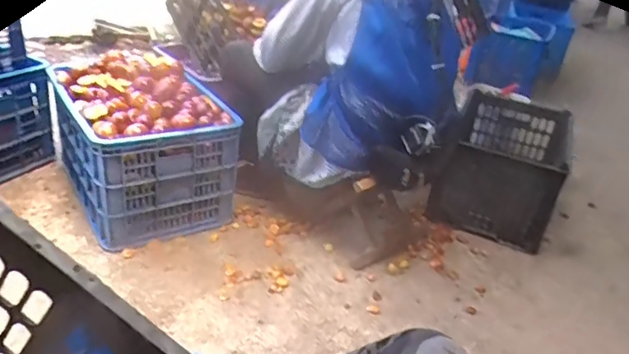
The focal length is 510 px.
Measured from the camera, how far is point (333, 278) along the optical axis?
1.33 metres

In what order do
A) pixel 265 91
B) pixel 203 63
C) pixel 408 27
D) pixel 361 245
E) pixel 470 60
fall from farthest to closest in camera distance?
pixel 470 60, pixel 203 63, pixel 361 245, pixel 265 91, pixel 408 27

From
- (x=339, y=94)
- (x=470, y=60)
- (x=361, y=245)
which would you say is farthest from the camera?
(x=470, y=60)

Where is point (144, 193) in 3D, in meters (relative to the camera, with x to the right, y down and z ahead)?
(-0.419, 0.042, 1.256)

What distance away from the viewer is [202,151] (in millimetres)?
1287

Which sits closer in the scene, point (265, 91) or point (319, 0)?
point (319, 0)

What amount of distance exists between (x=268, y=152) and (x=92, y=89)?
1.604 feet

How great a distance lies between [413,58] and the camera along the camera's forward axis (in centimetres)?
106.4

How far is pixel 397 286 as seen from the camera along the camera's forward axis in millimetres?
1306

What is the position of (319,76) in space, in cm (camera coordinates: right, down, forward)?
(1.3, -23.6, 119.2)

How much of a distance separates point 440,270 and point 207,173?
0.70 metres

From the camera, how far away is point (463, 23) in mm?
1907

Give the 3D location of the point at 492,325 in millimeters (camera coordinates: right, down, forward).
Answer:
(448, 373, 1281)

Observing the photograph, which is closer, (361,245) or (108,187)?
(108,187)

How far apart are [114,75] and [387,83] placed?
0.75 meters

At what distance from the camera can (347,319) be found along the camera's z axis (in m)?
1.20

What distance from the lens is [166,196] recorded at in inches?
51.26

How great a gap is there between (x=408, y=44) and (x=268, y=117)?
42.4 cm

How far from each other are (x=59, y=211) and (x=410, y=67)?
3.367 ft

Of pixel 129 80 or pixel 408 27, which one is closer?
pixel 408 27

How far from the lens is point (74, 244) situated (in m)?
1.31

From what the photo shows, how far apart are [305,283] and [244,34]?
924mm

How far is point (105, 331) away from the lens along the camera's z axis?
43.2cm
